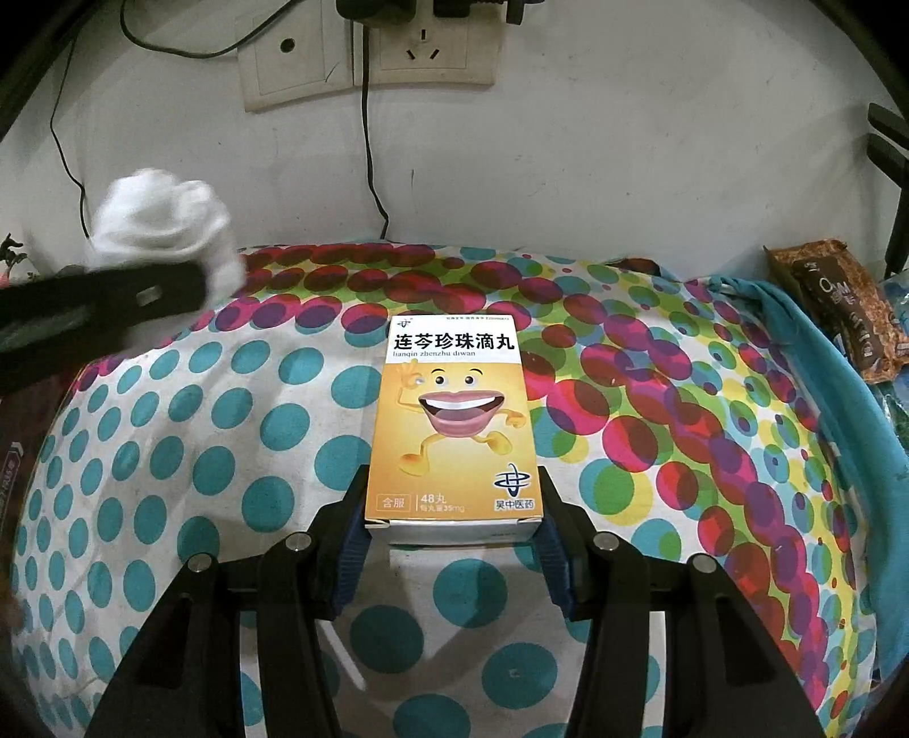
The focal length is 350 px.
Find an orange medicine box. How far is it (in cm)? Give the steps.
Pixel: (453, 467)
Edges: (375, 430), (531, 429)
Span in pixels = sqrt((531 - 375)^2 + (430 - 429)^2) = 156 px
Real span: about 5.0 cm
Depth = focal length * real span / span in pixels = 350 * 5.0 / 156 = 11.2 cm
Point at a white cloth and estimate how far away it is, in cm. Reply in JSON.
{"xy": [197, 218], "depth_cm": 8.4}
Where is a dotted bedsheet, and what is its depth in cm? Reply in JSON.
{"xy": [676, 424], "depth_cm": 14.3}
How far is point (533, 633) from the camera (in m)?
0.09
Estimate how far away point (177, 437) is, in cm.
13.3
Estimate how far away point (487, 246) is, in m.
0.24
